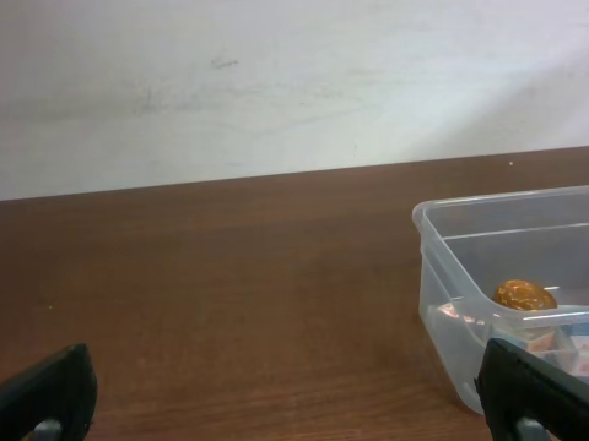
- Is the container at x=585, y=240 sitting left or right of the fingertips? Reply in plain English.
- Relative to my fingers, the container at x=585, y=240 is on my right.
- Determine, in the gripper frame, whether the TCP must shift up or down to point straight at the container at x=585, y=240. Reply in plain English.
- To aim directly at the container at x=585, y=240, the end effector must shift, in its own frame, down.
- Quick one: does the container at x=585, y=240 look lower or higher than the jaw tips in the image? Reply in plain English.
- The container at x=585, y=240 is higher in the image.
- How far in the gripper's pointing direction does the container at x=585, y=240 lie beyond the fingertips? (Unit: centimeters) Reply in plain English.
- The forward offset of the container at x=585, y=240 from the gripper's fingertips along the approach axis is 22.1 cm.
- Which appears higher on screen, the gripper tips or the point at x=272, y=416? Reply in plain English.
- In the picture, the gripper tips appear higher than the point at x=272, y=416.
